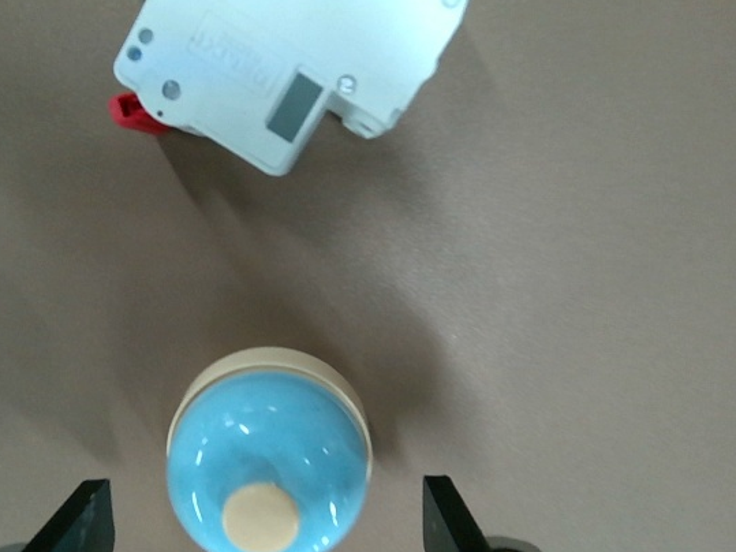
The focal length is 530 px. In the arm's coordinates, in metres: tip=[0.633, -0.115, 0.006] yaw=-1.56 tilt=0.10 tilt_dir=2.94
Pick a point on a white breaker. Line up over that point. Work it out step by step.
White breaker: pixel (239, 53)
Where the gripper would land: (267, 486)
Gap right in the image ≈ -0.001 m
Gap up in the image ≈ 0.120 m
Image right, in the arm's axes = (cos(yaw), sin(yaw)) = (cos(-1.56), sin(-1.56)) = (0.011, -1.000)
Image up, in the arm's axes = (-sin(yaw), cos(yaw)) = (1.000, 0.011)
Move = gap right × image right + gap up × image up = -0.001 × (0.011, -1.000) + 0.120 × (1.000, 0.011) = (0.120, 0.002) m
Goal = tip + move = (0.633, -0.115) + (0.120, 0.002) = (0.753, -0.113) m
Length of the move = √(0.120² + 0.002²) = 0.120 m
Lined up to begin with (within 0.02 m)? 0.120 ≥ 0.02, so no
